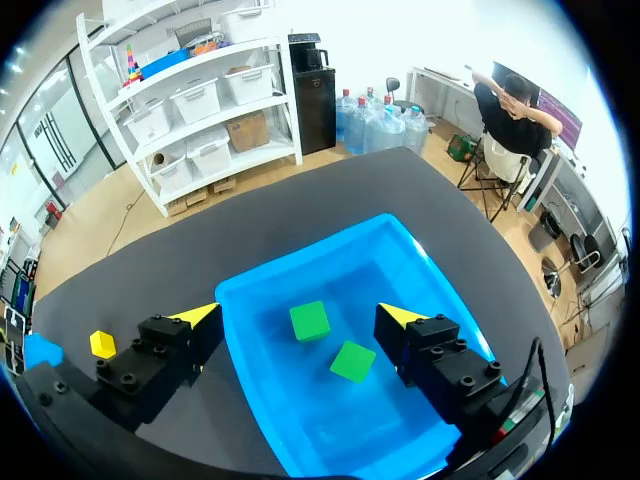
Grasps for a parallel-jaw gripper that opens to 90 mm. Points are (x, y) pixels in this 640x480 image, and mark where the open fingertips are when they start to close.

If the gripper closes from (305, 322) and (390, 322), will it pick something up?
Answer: No

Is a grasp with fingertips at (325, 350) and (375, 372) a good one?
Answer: Yes

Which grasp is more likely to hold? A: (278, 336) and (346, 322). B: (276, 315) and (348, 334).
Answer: A

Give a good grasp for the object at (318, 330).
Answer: [[285, 332], [337, 316]]

